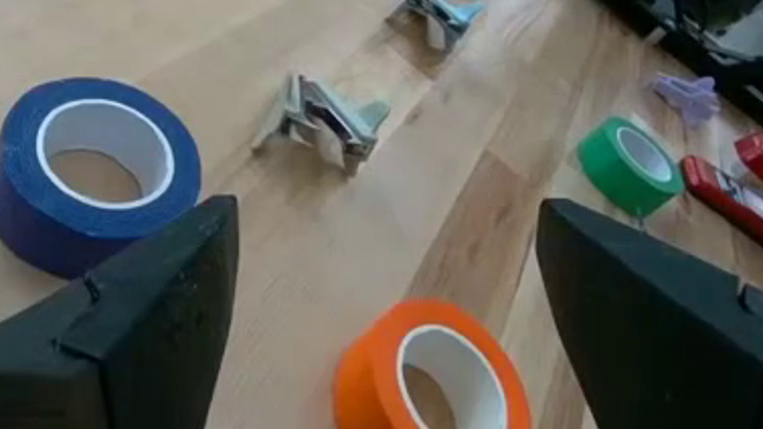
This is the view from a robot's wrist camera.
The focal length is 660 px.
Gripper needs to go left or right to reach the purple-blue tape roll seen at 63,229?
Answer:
left
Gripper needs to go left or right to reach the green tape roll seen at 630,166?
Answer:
right
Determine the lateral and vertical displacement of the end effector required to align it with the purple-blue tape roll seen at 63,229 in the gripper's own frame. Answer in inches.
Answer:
3.4 in left, 1.4 in down
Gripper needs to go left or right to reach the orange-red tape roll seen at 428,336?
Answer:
right
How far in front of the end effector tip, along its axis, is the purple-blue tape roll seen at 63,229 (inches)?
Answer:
around 2.6 in
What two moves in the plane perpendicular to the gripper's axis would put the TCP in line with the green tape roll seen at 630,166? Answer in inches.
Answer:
6.6 in right, 4.1 in down
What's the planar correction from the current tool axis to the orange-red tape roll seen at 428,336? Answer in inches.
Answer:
0.9 in right, 3.6 in down
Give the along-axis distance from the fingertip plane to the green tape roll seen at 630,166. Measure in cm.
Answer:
around 26.3 cm
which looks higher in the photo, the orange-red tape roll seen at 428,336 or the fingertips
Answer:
the fingertips
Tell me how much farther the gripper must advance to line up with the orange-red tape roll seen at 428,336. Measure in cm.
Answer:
around 9.2 cm
